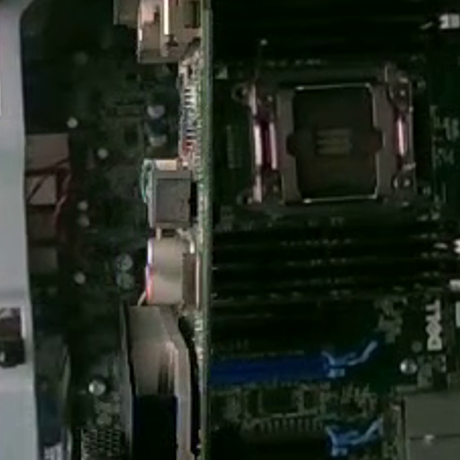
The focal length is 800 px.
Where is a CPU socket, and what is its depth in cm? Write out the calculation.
Pixel: (329, 130)
Edge pixels: (251, 143), (411, 132)
Size in the image = sqrt((411 - 251)^2 + (143 - 132)^2) = 160 px
Physical size ≈ 8.4 cm
Depth = focal length * physical size / size in the image = 800 * 8.4 / 160 = 42.0 cm
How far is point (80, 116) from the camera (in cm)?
41.3
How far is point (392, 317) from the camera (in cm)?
42.1
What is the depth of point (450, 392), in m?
0.420
